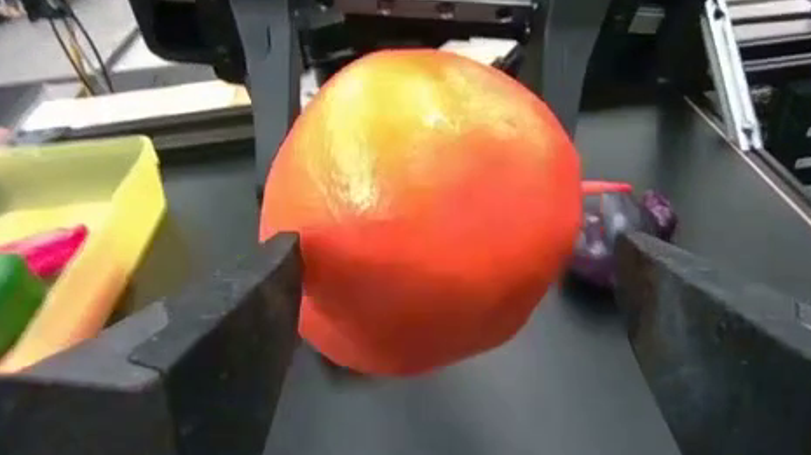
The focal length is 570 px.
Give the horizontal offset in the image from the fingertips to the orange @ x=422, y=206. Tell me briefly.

8 millimeters left, approximately.

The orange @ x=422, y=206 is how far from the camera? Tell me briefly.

Looks like 103 millimeters.

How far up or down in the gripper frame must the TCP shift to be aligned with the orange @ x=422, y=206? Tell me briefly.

11 millimeters up.

